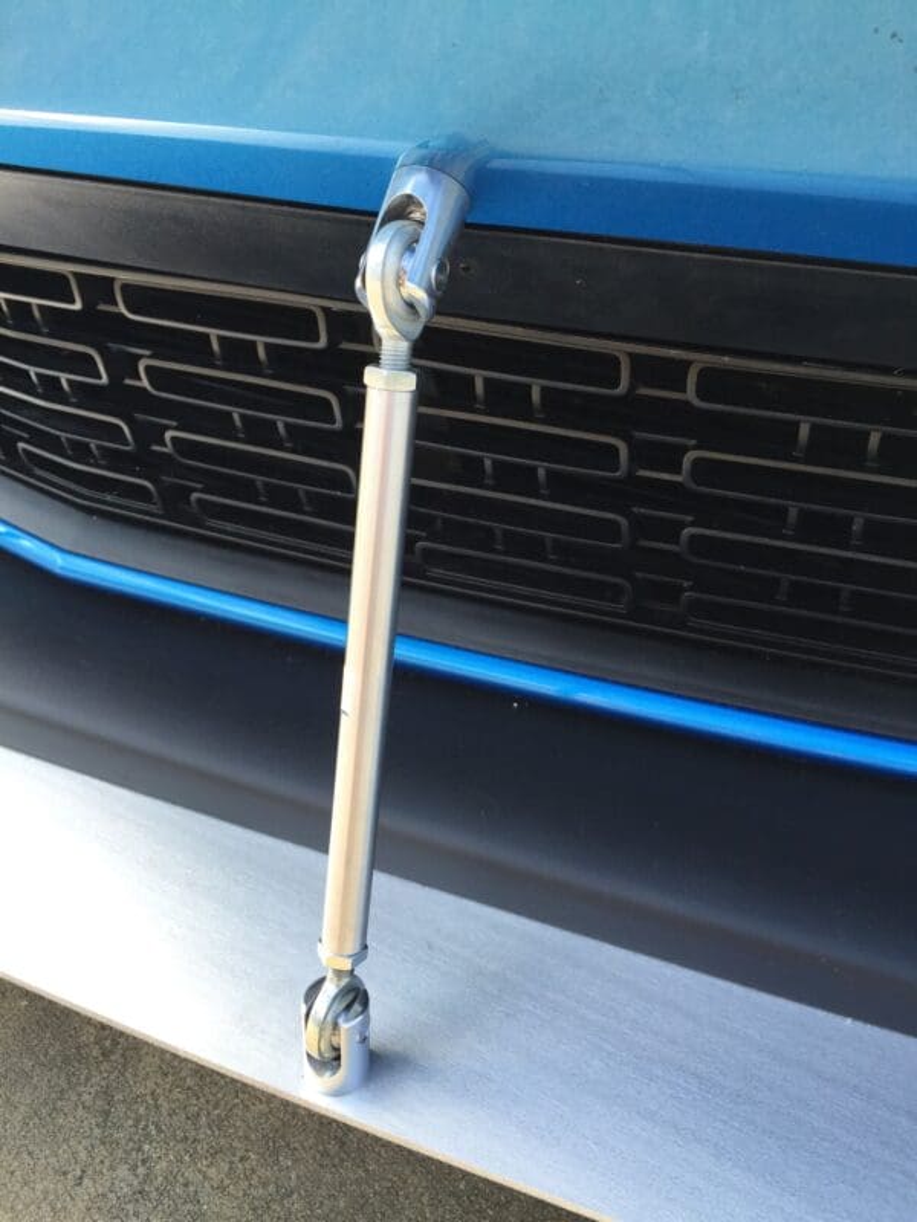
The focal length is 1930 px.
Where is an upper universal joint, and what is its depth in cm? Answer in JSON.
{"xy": [414, 240], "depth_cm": 53.2}
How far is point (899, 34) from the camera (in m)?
0.51
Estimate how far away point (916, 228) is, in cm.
52.5
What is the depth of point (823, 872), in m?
0.63
